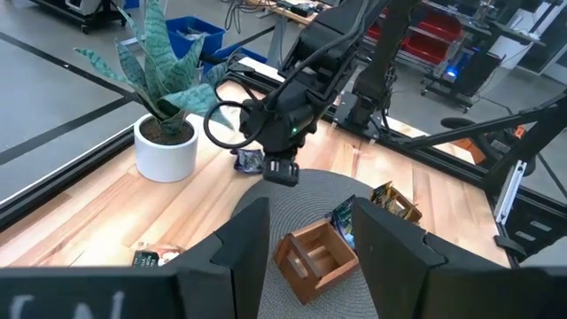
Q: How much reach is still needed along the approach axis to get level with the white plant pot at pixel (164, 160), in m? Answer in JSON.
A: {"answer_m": 0.309}
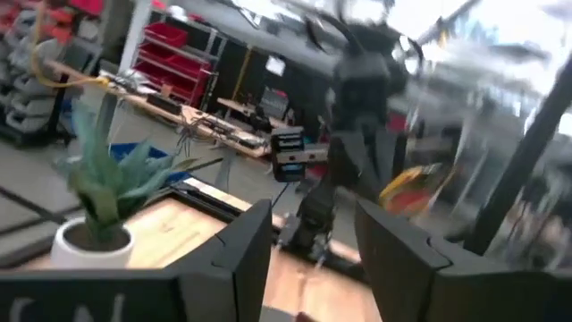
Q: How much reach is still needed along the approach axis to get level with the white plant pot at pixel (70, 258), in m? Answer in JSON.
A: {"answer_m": 0.197}
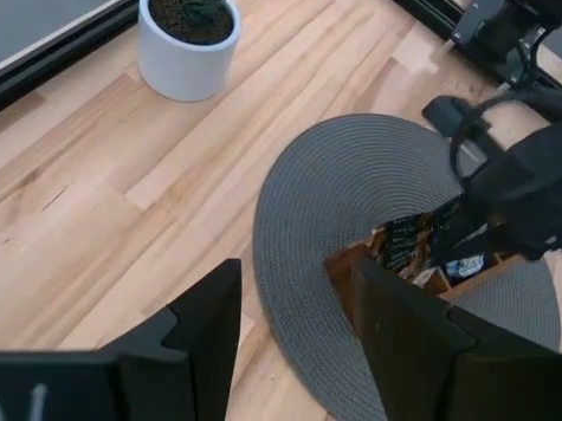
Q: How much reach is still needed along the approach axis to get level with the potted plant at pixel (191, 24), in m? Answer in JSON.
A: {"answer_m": 0.292}
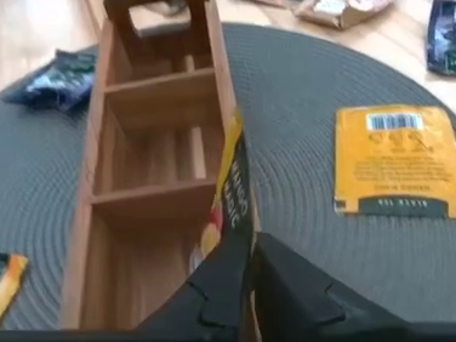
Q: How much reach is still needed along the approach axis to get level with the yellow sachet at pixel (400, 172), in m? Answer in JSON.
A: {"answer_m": 0.103}
